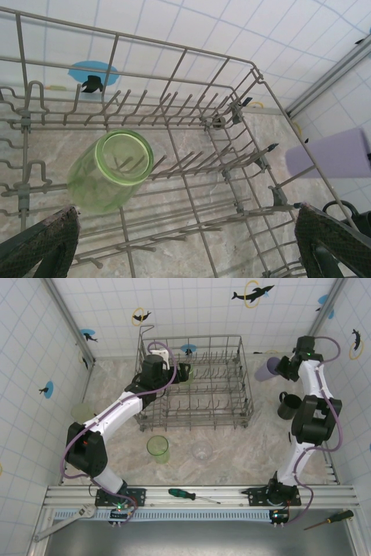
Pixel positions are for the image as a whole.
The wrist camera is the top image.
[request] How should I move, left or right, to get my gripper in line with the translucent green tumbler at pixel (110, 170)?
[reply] left
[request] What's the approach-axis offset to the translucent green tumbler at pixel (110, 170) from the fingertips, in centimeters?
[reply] 11.2 centimeters
